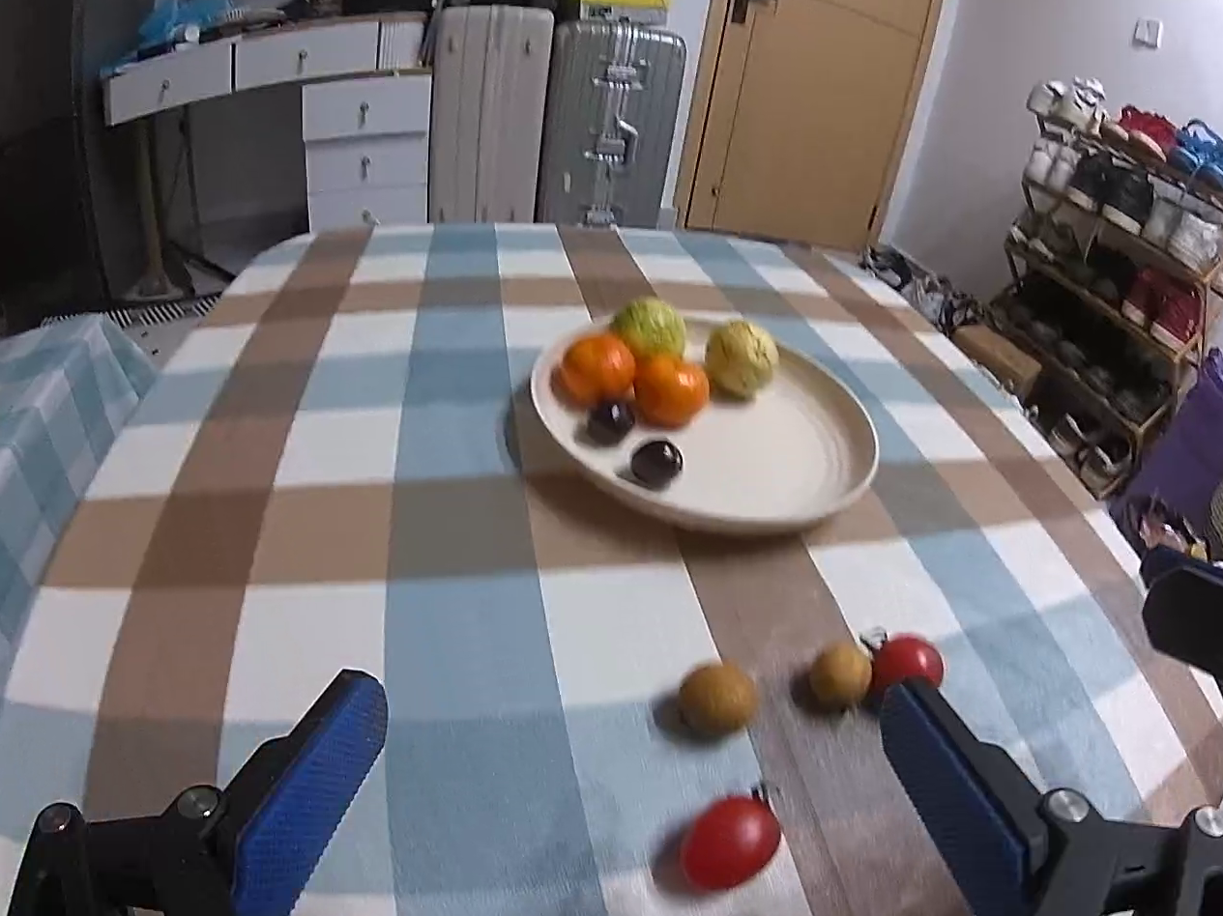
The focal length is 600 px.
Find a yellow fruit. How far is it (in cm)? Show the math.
Location: (742, 358)
Opposite edges: (720, 397), (756, 325)
Size in the image = √((756 − 720)² + (397 − 325)²) = 80 px
Real size ≈ 5.9 cm
Depth = focal length × real size / size in the image = 600 × 5.9 / 80 = 44.2 cm
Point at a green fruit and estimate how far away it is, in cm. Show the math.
Location: (649, 327)
Opposite edges: (610, 327), (685, 326)
Size in the image = √((685 − 610)² + (327 − 326)²) = 75 px
Real size ≈ 5.4 cm
Depth = focal length × real size / size in the image = 600 × 5.4 / 75 = 43.2 cm
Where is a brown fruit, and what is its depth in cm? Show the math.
Location: (718, 697)
Opposite edges: (676, 713), (757, 686)
Size in the image = √((757 − 676)² + (713 − 686)²) = 85 px
Real size ≈ 3.6 cm
Depth = focal length × real size / size in the image = 600 × 3.6 / 85 = 25.4 cm
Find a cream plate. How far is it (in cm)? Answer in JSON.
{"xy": [803, 479], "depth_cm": 38.0}
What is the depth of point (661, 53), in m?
1.363
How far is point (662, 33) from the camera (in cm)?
134.4
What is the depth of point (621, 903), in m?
0.190
